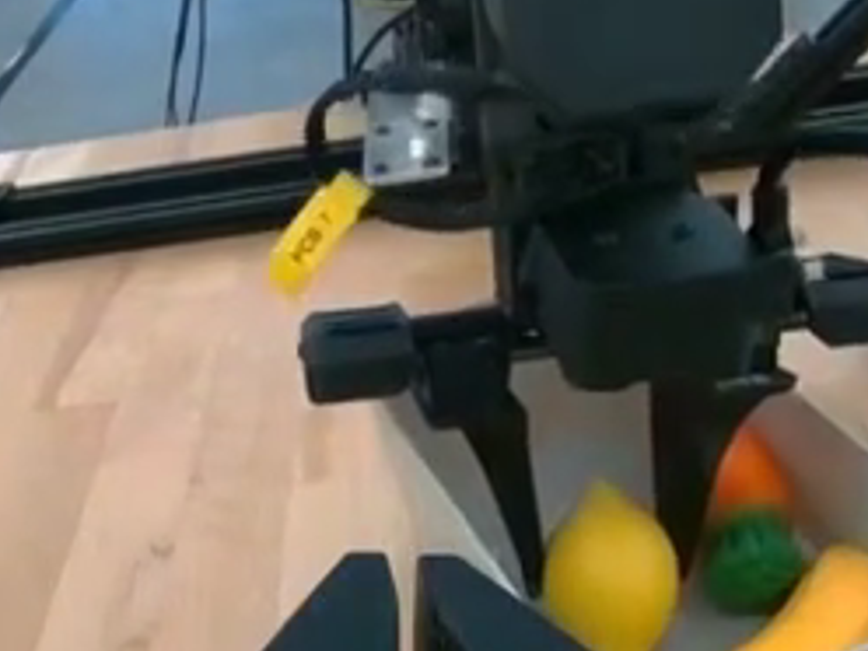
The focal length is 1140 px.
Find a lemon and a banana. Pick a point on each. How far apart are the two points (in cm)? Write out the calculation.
Lemon: pixel (614, 561), depth ≈ 35.3 cm
Banana: pixel (838, 614), depth ≈ 33.8 cm
Offset in the image plane ≈ 6.5 cm
Depth offset = 35.3 − 33.8 = 1.5 cm
Distance = √(offset in the image plane² + depth offset²) = √(6.5² + 1.5²) = 6.7 cm
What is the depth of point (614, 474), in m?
0.439
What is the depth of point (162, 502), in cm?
49.7
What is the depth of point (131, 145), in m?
0.800
